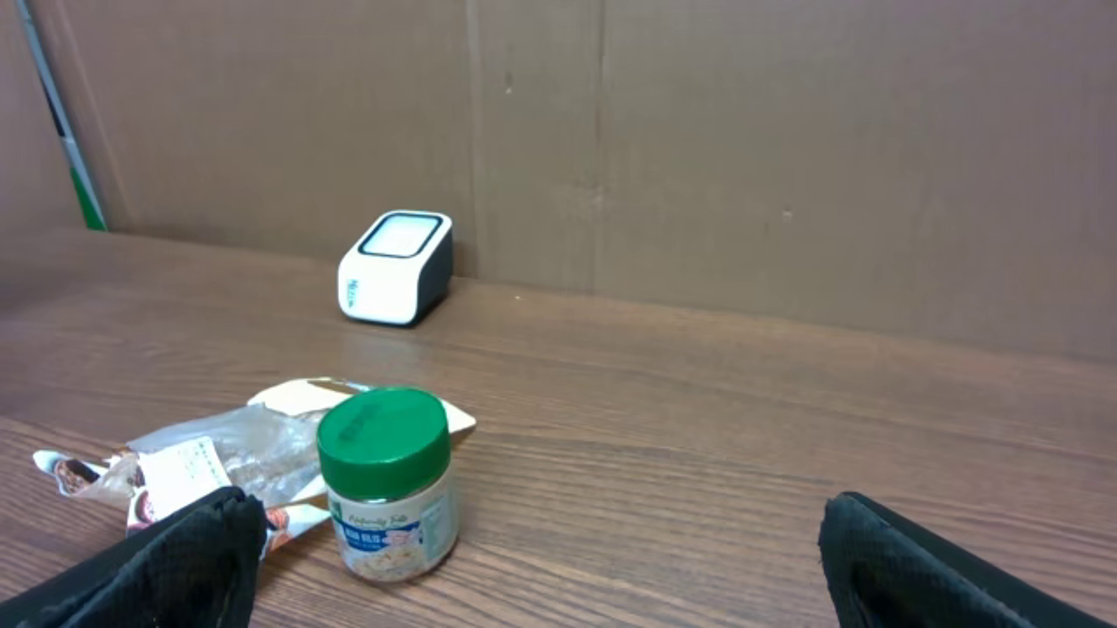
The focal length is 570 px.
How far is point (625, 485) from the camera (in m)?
0.37
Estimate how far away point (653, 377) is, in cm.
49.4
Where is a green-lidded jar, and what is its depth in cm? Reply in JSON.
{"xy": [381, 433], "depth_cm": 28.4}
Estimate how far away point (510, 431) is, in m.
0.42
